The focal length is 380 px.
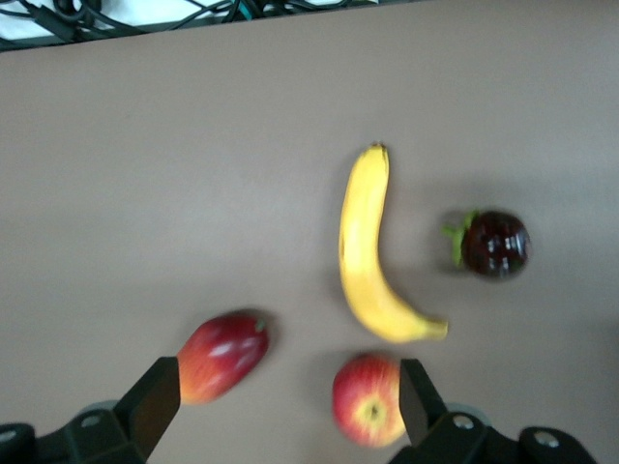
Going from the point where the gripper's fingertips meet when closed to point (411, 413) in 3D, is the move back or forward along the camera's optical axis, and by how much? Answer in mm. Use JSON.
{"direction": "back", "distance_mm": 32}

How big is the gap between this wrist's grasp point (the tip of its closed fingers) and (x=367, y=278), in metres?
0.185

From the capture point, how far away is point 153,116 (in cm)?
39.4

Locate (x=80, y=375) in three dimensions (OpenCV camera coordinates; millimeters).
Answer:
(-269, 162, 431)

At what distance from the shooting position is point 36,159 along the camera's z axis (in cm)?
41.7

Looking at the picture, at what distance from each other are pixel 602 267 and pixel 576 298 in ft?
0.118

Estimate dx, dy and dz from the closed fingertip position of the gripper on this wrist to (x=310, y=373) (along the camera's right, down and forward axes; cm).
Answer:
(0.9, 8.2, 22.7)

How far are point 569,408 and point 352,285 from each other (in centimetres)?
24.4

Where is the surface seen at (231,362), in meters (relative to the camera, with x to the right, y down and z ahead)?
(-0.075, 0.117, 0.348)

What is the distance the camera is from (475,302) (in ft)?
1.190

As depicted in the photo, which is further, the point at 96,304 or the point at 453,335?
the point at 96,304

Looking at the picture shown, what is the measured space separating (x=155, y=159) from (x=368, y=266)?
250 millimetres

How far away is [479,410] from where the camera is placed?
0.370 m

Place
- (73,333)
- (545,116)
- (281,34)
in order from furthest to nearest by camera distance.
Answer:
(73,333) > (281,34) > (545,116)

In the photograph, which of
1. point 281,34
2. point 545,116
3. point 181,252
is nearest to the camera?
point 545,116

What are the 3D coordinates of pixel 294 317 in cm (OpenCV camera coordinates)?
(-1.9, 8.4, 38.9)

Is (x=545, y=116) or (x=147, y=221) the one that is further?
(x=147, y=221)

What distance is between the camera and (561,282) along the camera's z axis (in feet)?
1.148

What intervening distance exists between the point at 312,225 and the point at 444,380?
203 mm

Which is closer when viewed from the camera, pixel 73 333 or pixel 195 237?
pixel 195 237

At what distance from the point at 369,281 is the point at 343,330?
0.242ft

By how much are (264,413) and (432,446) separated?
1.154 feet

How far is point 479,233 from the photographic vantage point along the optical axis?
31.2 cm

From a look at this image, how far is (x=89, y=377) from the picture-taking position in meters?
0.429

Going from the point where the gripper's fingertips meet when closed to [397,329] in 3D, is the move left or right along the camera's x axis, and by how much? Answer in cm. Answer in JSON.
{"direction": "right", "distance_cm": 8.8}

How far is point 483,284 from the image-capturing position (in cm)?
36.0

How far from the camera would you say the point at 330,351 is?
1.269 feet
